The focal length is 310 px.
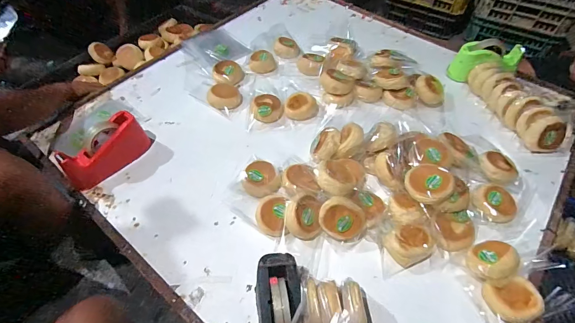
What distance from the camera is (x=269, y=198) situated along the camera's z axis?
700 mm

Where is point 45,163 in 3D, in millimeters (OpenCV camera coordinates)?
(-619, 5, 801)

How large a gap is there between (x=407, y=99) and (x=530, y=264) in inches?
19.46

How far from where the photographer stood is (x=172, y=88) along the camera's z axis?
95.6cm

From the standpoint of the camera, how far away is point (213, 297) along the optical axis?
0.617 m

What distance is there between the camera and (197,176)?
0.794 metres

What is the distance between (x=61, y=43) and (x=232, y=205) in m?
1.009

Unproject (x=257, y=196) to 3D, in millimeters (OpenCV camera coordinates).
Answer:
(-68, 81, 726)

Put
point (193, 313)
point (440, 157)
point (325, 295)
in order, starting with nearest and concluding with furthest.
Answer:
1. point (325, 295)
2. point (193, 313)
3. point (440, 157)

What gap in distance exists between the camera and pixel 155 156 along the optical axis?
832 millimetres

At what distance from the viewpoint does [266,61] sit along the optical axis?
996mm

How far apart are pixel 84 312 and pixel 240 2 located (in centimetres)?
169.5

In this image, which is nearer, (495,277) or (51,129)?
(495,277)

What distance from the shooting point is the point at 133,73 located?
3.421 ft

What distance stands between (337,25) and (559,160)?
76.7 cm

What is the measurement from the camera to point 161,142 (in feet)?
2.803

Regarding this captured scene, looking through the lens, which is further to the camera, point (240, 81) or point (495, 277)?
point (240, 81)

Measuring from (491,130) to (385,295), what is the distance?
0.552 m

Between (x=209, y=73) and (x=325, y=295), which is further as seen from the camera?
(x=209, y=73)

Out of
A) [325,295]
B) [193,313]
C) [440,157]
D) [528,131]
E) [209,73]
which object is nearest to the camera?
[325,295]

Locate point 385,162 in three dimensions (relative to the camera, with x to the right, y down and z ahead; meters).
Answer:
(0.225, 0.003, 0.720)

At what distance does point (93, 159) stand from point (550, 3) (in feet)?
5.888

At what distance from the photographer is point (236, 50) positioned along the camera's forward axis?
1.037 m
